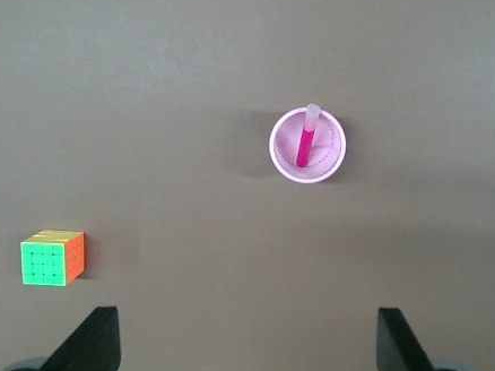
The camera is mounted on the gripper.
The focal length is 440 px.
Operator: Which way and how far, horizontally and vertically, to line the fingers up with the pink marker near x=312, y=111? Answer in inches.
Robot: right 2.0, then up 3.9
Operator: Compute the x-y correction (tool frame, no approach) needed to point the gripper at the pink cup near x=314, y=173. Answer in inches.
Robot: right 2.3, then up 0.9
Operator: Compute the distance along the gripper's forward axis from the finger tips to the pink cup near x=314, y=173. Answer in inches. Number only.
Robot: 15.9
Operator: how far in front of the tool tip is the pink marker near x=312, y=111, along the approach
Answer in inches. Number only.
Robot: 13.6
